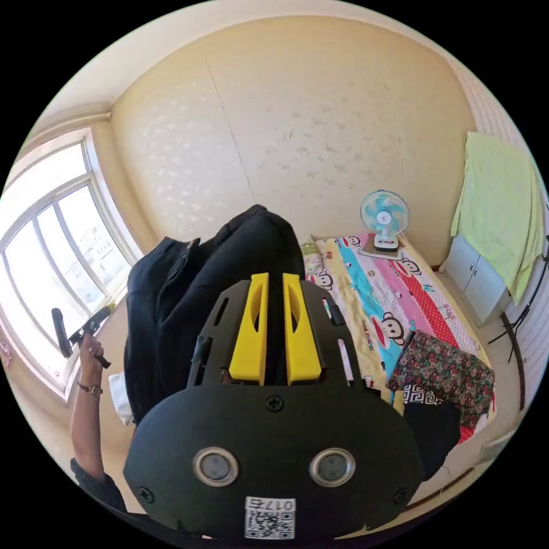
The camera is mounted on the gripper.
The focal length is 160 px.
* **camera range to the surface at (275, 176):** 1.40m
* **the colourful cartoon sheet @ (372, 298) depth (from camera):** 1.02m
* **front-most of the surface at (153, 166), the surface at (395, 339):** the surface at (395, 339)
